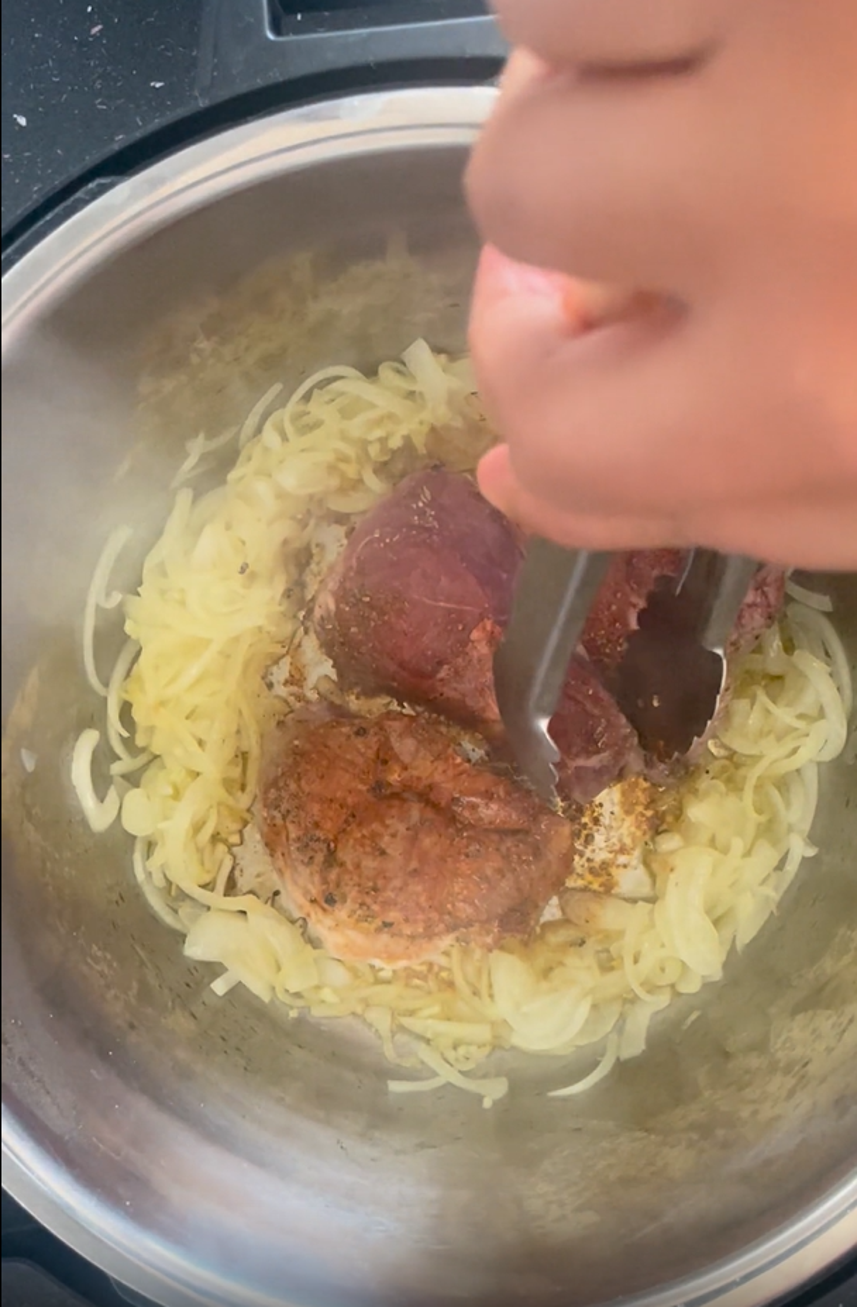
[request] Grasp planning: width of the metal tongs in mm? A rough figure will do.
[reply] 50
